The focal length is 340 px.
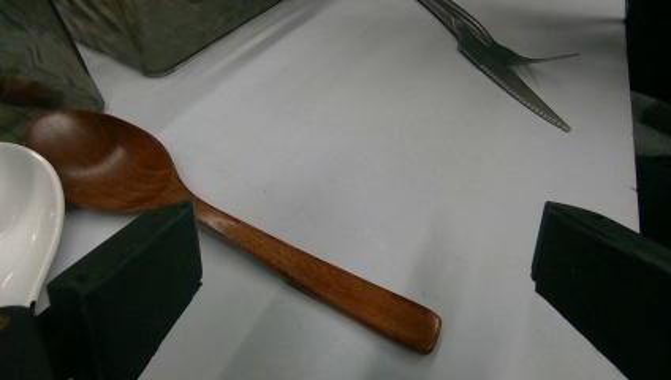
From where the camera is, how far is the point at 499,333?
0.13 meters

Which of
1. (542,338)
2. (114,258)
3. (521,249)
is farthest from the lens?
(521,249)

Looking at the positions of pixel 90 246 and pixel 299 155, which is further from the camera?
pixel 299 155

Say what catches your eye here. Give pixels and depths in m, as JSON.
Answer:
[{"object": "wooden spoon", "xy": [238, 230], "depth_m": 0.133}, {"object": "white ceramic spoon", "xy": [24, 214], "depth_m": 0.124}]

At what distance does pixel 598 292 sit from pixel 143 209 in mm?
145

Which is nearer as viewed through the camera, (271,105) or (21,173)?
(21,173)

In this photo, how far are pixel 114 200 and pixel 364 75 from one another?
15.7 cm

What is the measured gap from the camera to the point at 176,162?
16.1 centimetres

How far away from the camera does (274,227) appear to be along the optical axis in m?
0.14

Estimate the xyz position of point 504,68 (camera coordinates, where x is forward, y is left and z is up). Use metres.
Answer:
(0.237, -0.118, 0.084)

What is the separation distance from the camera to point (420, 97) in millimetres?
210

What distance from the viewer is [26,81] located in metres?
0.14

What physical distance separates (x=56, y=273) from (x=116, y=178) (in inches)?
1.59

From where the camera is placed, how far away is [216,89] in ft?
0.64

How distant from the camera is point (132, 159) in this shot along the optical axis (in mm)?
145

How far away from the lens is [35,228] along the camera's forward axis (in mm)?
123

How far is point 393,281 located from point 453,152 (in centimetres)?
8.5

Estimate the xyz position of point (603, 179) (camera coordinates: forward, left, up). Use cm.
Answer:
(18.2, -14.5, 0.5)
